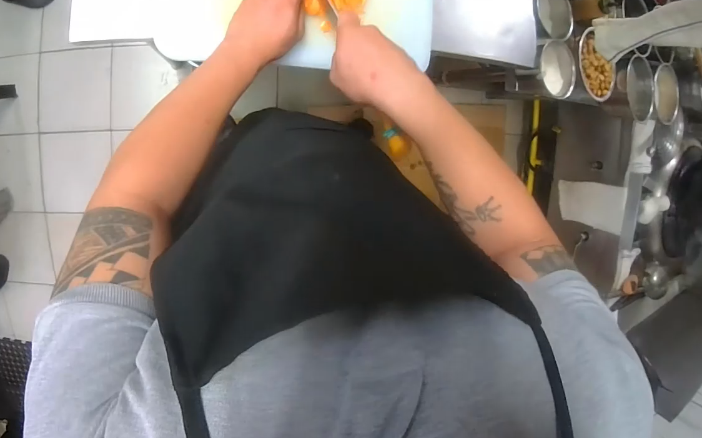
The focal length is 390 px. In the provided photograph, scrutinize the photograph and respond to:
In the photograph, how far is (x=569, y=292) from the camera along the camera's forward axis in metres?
0.292

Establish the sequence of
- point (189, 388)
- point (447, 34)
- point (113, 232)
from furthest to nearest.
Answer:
point (447, 34) → point (113, 232) → point (189, 388)

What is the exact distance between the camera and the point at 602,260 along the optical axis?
1.170m

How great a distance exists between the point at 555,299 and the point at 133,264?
0.317m

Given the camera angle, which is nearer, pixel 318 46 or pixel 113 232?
pixel 113 232

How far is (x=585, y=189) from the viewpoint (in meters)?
1.189

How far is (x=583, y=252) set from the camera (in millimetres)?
1283

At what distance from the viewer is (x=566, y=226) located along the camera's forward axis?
127.6 centimetres

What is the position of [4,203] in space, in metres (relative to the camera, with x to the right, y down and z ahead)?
(-1.194, -0.007, 0.931)

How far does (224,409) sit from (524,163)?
5.759ft

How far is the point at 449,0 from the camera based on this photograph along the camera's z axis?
55.2cm

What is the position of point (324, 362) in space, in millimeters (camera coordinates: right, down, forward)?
(-12, 74, 189)

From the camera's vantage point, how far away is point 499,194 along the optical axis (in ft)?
1.200

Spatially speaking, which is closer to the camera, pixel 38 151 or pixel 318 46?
pixel 318 46

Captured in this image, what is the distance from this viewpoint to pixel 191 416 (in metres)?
0.151

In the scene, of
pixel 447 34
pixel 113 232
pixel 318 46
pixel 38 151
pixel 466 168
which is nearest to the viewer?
pixel 113 232

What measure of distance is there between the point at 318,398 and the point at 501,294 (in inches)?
5.52

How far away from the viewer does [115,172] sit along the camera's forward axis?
0.879 feet

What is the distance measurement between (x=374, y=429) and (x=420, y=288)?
0.099 m

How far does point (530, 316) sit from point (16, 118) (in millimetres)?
1533

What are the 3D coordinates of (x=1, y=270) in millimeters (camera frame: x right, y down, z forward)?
(-1300, 256, 998)

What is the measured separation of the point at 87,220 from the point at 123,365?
128 millimetres
